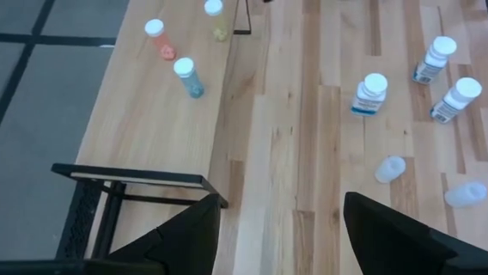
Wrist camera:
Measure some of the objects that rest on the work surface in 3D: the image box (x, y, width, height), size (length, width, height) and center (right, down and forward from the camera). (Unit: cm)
translucent white bottle: [444, 182, 43, 26], [3.0, 3.0, 6.3], [35.9, 9.6, 43.0] cm
translucent white bottle: [375, 156, 31, 28], [3.4, 3.1, 6.1], [24.7, 5.6, 46.3] cm
translucent white bottle: [430, 77, 52, 47], [4.6, 3.8, 8.5], [37.5, -6.4, 48.8] cm
translucent white bottle: [351, 73, 36, 43], [4.7, 4.1, 8.4], [22.9, -7.5, 51.1] cm
translucent white bottle: [413, 36, 44, 48], [4.5, 4.0, 8.5], [35.8, -14.3, 52.5] cm

